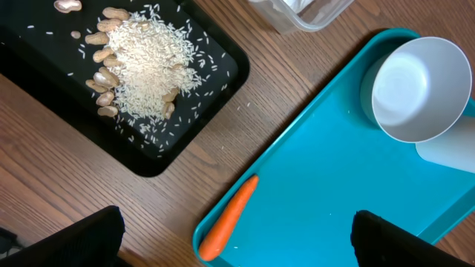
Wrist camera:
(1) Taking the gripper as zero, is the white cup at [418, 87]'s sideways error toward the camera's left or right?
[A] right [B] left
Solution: A
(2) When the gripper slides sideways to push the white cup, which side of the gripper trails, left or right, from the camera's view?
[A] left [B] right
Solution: A
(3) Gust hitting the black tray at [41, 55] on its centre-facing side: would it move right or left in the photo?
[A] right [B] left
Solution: B
